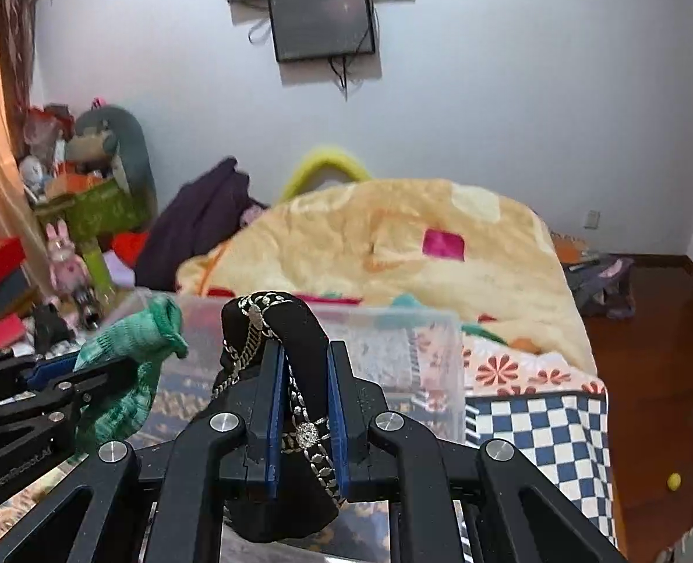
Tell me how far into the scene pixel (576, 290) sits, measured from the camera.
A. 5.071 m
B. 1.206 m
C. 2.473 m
B
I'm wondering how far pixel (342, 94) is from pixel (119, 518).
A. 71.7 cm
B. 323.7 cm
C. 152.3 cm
C
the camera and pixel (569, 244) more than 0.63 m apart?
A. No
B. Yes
B
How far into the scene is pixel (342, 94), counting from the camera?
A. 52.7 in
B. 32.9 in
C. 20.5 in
A
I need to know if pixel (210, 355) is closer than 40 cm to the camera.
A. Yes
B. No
A
